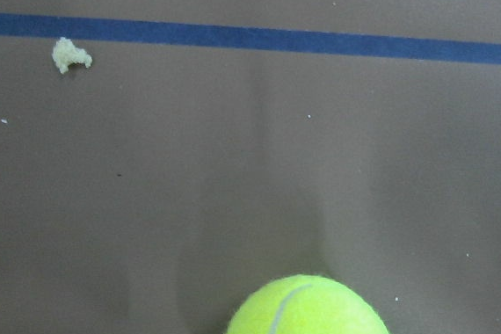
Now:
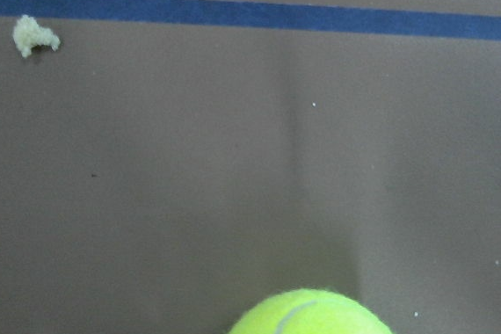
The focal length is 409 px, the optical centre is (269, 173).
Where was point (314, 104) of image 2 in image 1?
[309, 115]
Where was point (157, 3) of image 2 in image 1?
[176, 28]
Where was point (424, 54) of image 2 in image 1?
[404, 74]
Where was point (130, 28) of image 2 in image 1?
[152, 49]
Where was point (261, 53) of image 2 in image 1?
[264, 71]
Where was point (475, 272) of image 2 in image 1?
[448, 263]
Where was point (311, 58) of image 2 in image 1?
[307, 76]
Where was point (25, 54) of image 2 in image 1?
[62, 71]
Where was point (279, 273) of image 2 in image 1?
[278, 262]
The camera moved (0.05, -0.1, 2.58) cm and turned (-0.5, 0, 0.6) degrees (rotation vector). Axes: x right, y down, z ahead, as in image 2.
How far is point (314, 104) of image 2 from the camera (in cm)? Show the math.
Same point in image 1: (309, 115)
Lens distortion: small
Corrected for the turn = (309, 115) rotated by (0.5, 0, -0.6) degrees = (308, 111)
Disparity in y = 111 - 104 = 7 px, too small to triangulate
Depth: about 16.3 cm
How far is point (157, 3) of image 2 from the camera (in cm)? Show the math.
Same point in image 1: (176, 28)
Lens distortion: small
Corrected for the turn = (176, 28) rotated by (0.5, 0, -0.6) degrees = (174, 25)
Disparity in y = 25 - 3 = 22 px
Pixels from centre = 25 - 173 = -148 px
Depth = (focal length * move down - pixels from centre * move ahead) / disparity = (409 * (-0.1) - (-148) * 2.58) / 22 = (-40.9 - (-381.84)) / 22 = 340.94 / 22 = 15.5 cm
